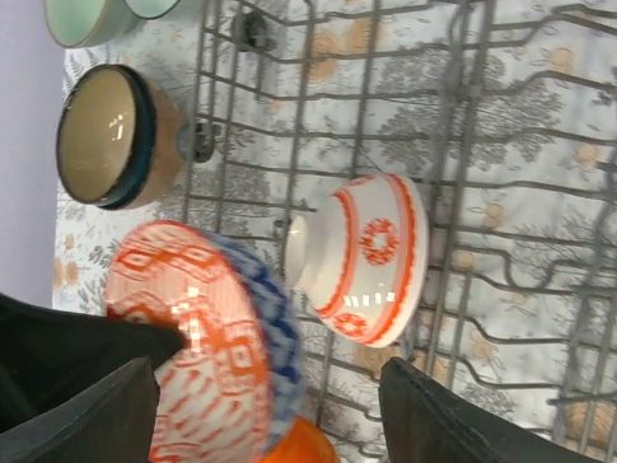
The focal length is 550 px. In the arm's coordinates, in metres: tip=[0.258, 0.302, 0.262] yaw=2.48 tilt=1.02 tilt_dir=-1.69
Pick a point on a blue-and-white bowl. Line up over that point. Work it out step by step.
Blue-and-white bowl: at (262, 284)
Going straight down, the gripper lands at: (531, 315)
Offset right in the picture ≈ -0.035 m
Offset up in the picture ≈ 0.022 m
Picture right, in the arm's axes = (cos(yaw), sin(yaw)) = (cos(2.48), sin(2.48)) = (-0.789, 0.614)
Picture up, in the arm's axes = (-sin(yaw), cos(yaw)) = (-0.614, -0.789)
Move = offset right · picture right + offset up · picture up = -0.035 · (-0.789, 0.614) + 0.022 · (-0.614, -0.789) = (0.014, -0.039) m
Target = tip + move = (0.258, 0.302) + (0.014, -0.039) = (0.272, 0.263) m
Distance to move = √(0.014² + (-0.039)²) = 0.041 m
Lined up before moving (within 0.02 m)? 0.041 ≥ 0.02, so no
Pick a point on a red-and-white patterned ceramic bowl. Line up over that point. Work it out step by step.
Red-and-white patterned ceramic bowl: at (356, 255)
Going straight down, the gripper lands at: (531, 315)
Offset right in the picture ≈ -0.069 m
Offset up in the picture ≈ 0.036 m
Picture right, in the arm's axes = (cos(yaw), sin(yaw)) = (cos(2.48), sin(2.48)) = (-0.789, 0.614)
Picture up, in the arm's axes = (-sin(yaw), cos(yaw)) = (-0.614, -0.789)
Move = offset right · picture right + offset up · picture up = -0.069 · (-0.789, 0.614) + 0.036 · (-0.614, -0.789) = (0.032, -0.071) m
Target = tip + move = (0.258, 0.302) + (0.032, -0.071) = (0.290, 0.231) m
Distance to move = √(0.032² + (-0.071)²) = 0.078 m
Lined up before moving (within 0.02 m)? 0.078 ≥ 0.02, so no
